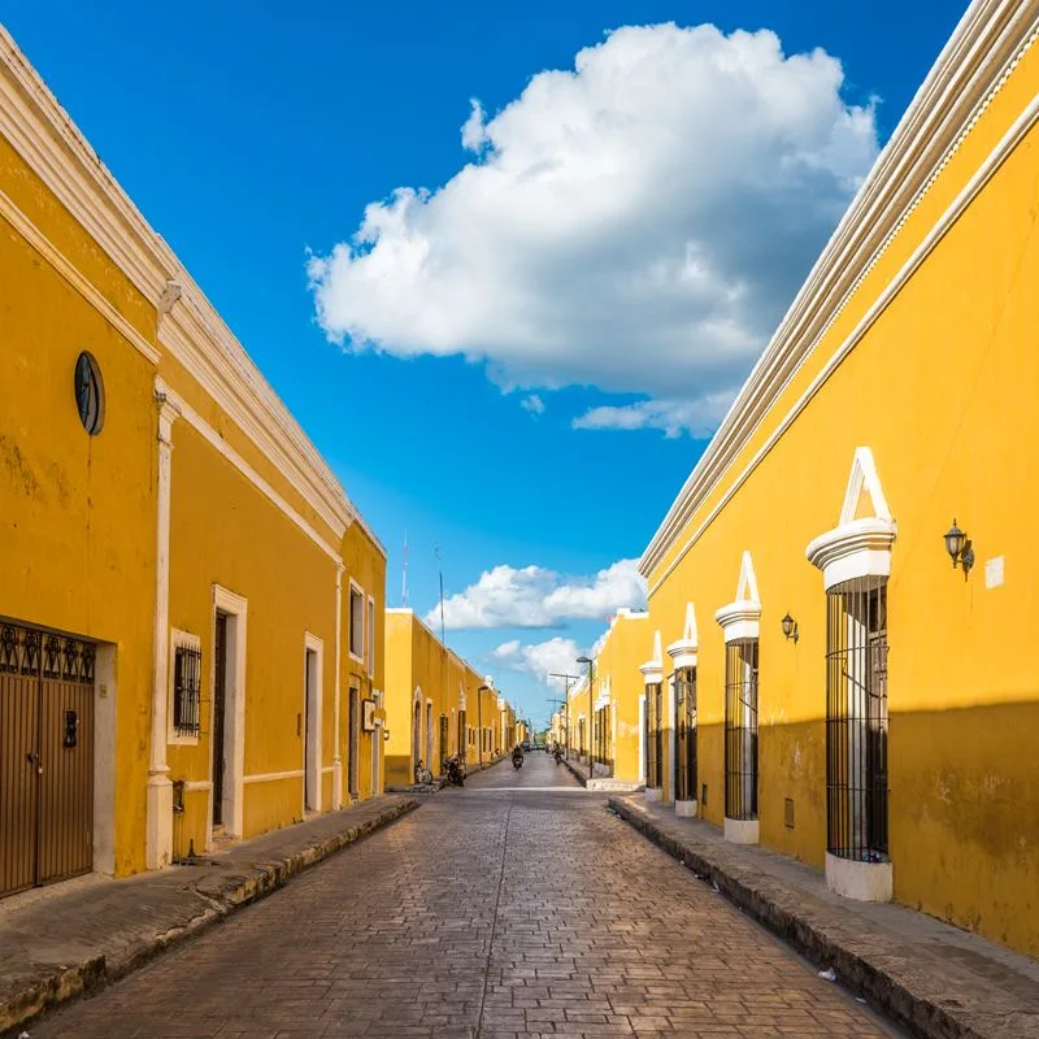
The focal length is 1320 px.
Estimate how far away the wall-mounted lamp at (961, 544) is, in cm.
821.1
